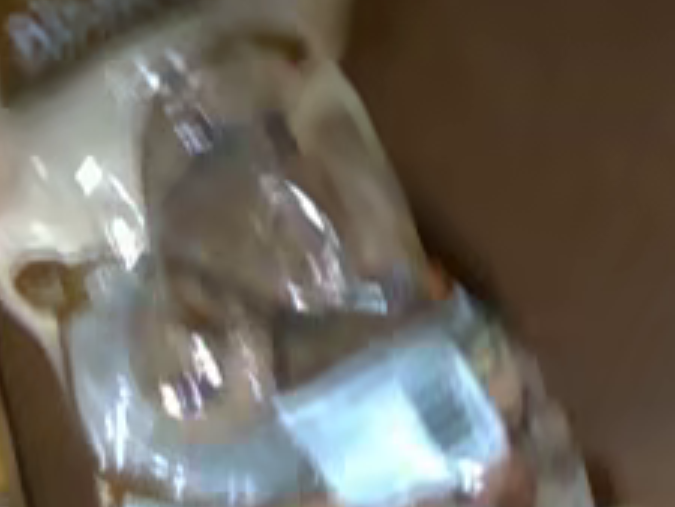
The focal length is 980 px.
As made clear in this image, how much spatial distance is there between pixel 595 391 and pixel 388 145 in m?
0.090

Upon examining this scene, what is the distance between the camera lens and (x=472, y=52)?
0.880ft

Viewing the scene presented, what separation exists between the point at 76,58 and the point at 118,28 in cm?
1.5

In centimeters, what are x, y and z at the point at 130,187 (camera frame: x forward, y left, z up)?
(26.7, 5.3, 1.8)

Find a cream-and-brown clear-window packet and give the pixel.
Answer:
(235, 277)

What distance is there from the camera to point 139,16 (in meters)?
0.249

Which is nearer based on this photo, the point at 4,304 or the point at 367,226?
the point at 367,226

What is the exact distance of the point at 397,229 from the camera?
0.825 ft

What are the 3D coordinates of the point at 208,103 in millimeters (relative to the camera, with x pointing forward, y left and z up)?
(251, 31, 38)

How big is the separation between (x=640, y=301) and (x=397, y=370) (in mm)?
69

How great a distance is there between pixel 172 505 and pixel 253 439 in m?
0.037

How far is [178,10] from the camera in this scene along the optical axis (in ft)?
0.808

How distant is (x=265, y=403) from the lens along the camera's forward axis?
0.266 metres

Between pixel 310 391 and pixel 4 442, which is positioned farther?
pixel 4 442

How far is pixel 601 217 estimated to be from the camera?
0.260 metres

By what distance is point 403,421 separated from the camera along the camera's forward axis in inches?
10.01

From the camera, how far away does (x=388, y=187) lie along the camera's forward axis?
0.257m
